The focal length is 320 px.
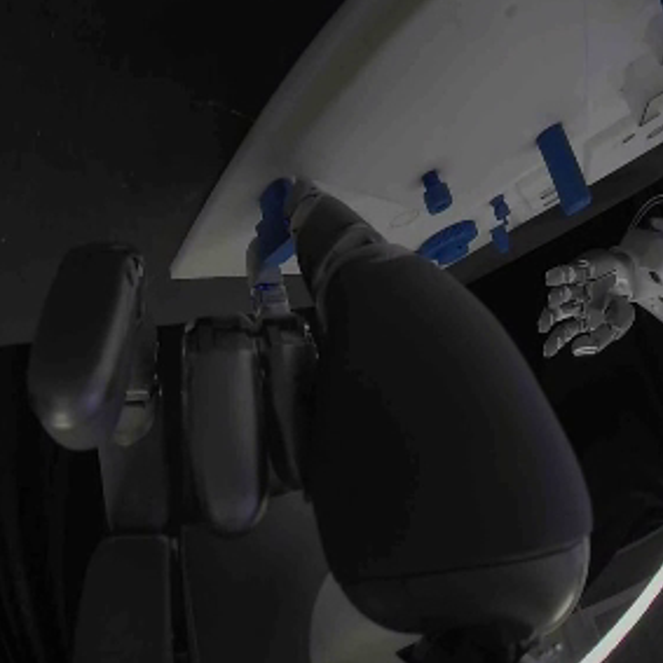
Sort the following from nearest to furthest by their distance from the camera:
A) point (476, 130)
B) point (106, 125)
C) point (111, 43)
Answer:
point (111, 43), point (106, 125), point (476, 130)

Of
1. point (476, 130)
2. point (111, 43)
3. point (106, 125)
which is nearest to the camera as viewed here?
point (111, 43)

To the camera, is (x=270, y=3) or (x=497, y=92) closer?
(x=270, y=3)

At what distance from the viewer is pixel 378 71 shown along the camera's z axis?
8.3 centimetres

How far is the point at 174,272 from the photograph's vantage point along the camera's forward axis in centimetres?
18.4

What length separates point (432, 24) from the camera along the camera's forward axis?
0.07 metres

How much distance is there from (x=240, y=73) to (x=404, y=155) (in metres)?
0.08

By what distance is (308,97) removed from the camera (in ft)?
0.30

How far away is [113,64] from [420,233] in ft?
0.80

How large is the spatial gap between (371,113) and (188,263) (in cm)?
12.9

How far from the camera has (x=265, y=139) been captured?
106mm

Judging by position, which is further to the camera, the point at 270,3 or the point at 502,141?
the point at 502,141

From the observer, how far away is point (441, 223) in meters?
0.26

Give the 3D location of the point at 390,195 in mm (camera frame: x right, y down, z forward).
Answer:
(31, -57, 159)

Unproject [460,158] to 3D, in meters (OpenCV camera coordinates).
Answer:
(0.066, -0.070, 0.143)

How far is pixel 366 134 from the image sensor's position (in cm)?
11.1

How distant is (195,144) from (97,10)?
60 mm

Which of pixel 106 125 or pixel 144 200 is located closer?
pixel 106 125

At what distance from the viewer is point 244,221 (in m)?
0.15

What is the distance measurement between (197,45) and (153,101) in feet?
0.08

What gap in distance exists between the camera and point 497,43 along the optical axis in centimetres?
7.7

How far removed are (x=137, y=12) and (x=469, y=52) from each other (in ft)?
0.33

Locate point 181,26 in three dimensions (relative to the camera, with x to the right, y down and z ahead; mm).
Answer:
(-43, -67, 66)
